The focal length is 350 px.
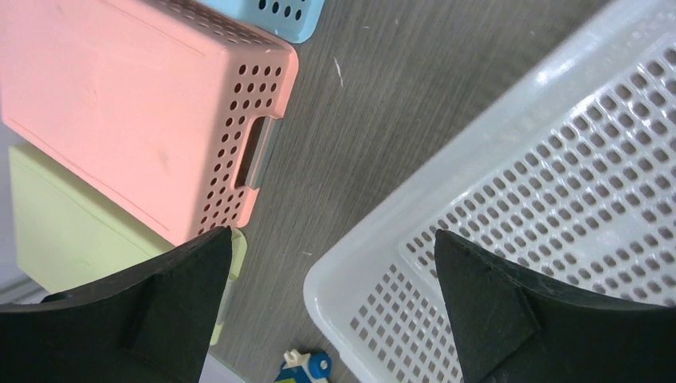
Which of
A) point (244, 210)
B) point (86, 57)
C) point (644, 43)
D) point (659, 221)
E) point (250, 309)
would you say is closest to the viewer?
point (644, 43)

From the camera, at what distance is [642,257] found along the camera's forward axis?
0.248 m

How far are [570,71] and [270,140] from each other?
24.6 cm

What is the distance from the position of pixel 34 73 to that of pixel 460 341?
42.6 cm

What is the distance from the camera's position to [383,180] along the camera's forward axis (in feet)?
1.019

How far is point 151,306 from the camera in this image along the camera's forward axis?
3.32 inches

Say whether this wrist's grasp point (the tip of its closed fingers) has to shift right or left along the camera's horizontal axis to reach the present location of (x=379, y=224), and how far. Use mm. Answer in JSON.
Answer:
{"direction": "right", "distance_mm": 27}

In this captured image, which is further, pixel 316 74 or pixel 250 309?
pixel 250 309

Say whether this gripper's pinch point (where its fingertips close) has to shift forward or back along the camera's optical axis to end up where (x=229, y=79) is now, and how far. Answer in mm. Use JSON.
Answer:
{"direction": "forward", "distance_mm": 106}

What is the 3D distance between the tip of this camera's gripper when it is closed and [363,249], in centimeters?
7.7

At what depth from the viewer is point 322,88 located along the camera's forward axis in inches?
12.08

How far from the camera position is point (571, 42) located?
0.472 feet

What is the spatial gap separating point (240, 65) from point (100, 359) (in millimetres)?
231

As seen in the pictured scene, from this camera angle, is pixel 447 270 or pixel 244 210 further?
pixel 244 210

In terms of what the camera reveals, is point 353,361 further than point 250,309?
No

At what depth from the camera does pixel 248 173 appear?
1.146 ft

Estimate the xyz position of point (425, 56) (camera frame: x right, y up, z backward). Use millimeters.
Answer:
(68, 106, -266)

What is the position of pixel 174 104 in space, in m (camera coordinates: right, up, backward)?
(-0.130, 0.070, -0.271)

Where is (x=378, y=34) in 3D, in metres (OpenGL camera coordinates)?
(0.032, 0.127, -0.275)

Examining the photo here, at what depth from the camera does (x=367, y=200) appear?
1.059 feet

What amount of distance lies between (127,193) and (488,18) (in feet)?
1.126

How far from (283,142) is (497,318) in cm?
28.0

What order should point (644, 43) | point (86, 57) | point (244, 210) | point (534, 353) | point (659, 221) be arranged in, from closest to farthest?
point (534, 353), point (644, 43), point (659, 221), point (86, 57), point (244, 210)

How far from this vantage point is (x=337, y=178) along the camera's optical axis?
0.328m

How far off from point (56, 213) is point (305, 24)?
350 mm

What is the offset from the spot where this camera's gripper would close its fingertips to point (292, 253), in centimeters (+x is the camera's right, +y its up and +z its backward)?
(-4.7, -4.7, -22.8)

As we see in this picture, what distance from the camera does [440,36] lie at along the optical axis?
258 mm
